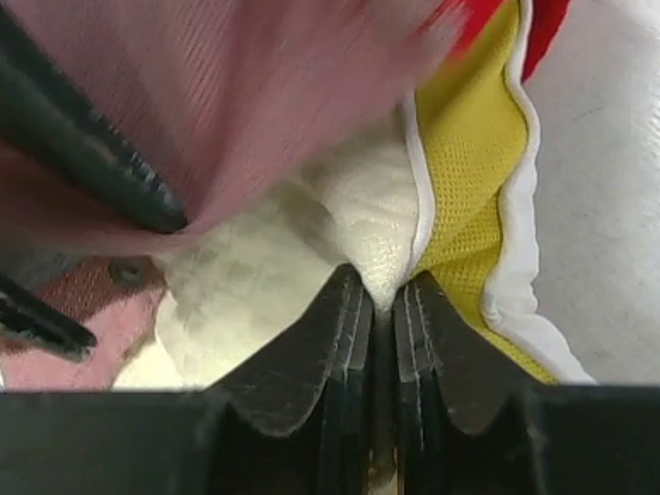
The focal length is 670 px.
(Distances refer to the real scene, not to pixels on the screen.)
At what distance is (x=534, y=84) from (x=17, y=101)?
0.720 ft

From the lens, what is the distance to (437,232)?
0.14 m

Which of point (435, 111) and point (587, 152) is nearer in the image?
point (435, 111)

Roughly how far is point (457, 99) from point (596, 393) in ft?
0.40

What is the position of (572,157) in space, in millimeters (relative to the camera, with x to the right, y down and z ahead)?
(98, -36, 262)

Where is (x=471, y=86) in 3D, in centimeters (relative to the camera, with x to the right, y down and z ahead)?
(3.2, -3.7, 14.9)

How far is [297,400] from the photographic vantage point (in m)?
0.08

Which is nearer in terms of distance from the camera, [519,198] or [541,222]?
[519,198]

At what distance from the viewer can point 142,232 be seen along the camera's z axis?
5.10 inches

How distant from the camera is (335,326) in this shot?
0.342ft

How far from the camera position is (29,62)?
98 millimetres

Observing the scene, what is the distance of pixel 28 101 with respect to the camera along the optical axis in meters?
0.10

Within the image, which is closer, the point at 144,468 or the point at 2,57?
the point at 144,468

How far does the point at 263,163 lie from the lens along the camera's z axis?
14.5 centimetres

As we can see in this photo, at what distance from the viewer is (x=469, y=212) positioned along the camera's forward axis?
0.15 m

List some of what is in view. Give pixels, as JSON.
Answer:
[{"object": "yellow band", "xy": [476, 156]}]

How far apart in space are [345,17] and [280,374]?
3.13 inches

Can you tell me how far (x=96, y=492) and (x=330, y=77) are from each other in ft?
0.38
